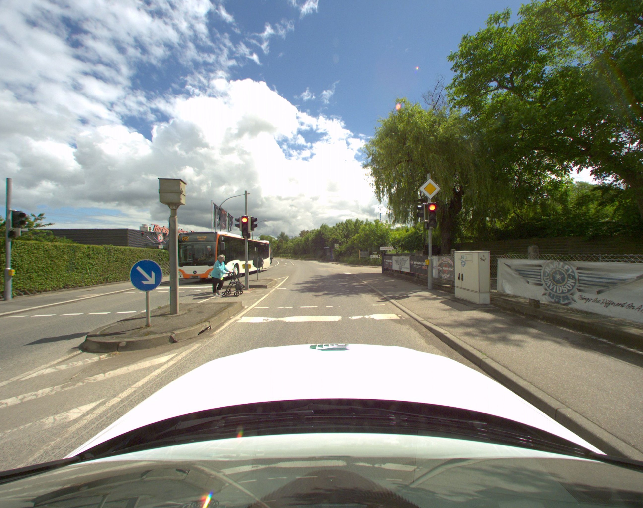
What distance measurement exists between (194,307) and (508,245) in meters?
19.1

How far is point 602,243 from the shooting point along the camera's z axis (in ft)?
39.5

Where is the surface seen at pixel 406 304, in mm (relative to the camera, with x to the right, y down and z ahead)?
(2240, 1431, 6678)

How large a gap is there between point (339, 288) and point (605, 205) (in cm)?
1569

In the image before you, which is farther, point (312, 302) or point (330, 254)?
point (330, 254)

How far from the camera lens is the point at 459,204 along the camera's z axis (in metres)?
18.5

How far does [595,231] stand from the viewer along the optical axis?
38.7 ft

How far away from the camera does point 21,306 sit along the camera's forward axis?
763 cm

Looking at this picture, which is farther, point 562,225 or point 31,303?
point 562,225

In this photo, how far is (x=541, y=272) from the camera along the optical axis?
4.79m

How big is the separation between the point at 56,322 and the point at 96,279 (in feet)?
26.3

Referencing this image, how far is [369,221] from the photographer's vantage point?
35821 millimetres

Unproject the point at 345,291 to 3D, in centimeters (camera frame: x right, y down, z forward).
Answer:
(77, 152, 947)

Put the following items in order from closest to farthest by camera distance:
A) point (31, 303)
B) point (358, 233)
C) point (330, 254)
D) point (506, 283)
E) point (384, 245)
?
point (506, 283)
point (31, 303)
point (384, 245)
point (358, 233)
point (330, 254)

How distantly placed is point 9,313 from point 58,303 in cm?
134

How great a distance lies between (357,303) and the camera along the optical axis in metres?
7.19

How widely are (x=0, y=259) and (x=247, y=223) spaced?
8.29 meters

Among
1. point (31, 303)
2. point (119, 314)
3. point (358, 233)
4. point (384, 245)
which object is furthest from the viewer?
point (358, 233)

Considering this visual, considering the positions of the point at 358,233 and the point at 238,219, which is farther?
the point at 358,233

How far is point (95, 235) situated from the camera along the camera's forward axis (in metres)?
24.4

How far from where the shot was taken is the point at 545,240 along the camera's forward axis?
47.2ft

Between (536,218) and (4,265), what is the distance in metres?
27.2

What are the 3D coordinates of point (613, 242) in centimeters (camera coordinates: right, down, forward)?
(1395, -47, 1167)
